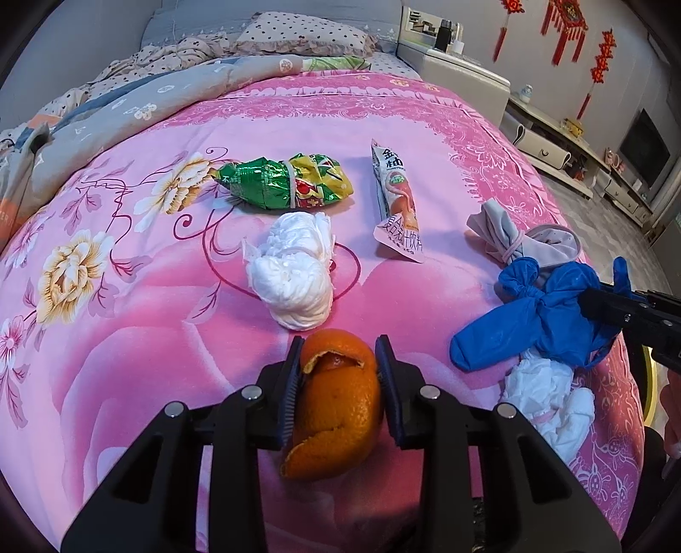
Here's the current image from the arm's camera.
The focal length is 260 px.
Give me the depth of the orange peel at (336,409).
(A) 0.08 meters (B) 0.12 meters
A
Which object lies further away from the lens, the surface at (390,196) or the surface at (443,329)?
(A) the surface at (390,196) (B) the surface at (443,329)
A
Which of the two, the surface at (375,291) or the surface at (497,187), is further from the camera?
(A) the surface at (375,291) (B) the surface at (497,187)
B
which is nearer, the surface at (182,134) or the surface at (267,271)
(A) the surface at (182,134) (B) the surface at (267,271)
B
